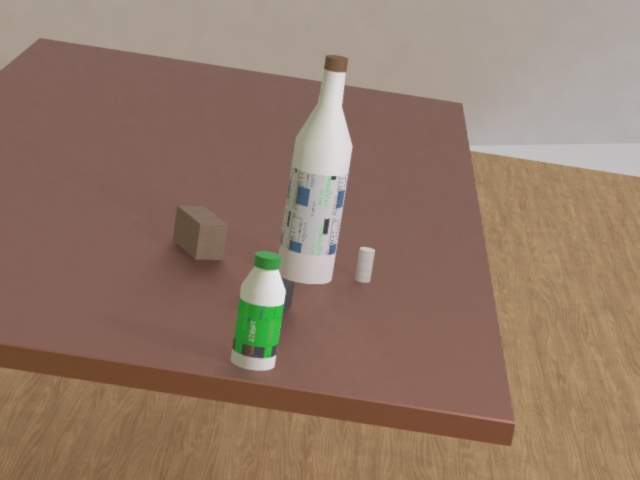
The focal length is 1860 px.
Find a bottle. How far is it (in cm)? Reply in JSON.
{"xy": [317, 184], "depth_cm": 244.1}
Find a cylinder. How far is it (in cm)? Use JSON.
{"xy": [364, 264], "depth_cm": 251.6}
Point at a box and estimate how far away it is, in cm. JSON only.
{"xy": [200, 232], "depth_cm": 249.7}
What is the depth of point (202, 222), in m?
2.502
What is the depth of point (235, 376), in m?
2.090
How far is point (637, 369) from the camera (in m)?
4.680
